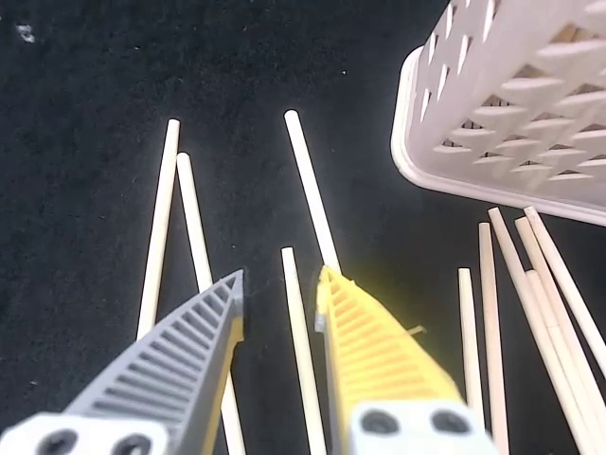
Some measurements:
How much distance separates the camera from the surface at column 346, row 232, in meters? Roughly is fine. ~0.18 m
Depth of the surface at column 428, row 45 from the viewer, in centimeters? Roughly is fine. ~18 cm
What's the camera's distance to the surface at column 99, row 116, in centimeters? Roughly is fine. ~18 cm
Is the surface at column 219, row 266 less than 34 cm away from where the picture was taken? Yes
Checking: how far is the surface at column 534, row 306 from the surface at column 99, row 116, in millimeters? ~198 mm
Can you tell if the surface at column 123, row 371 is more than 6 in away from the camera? No
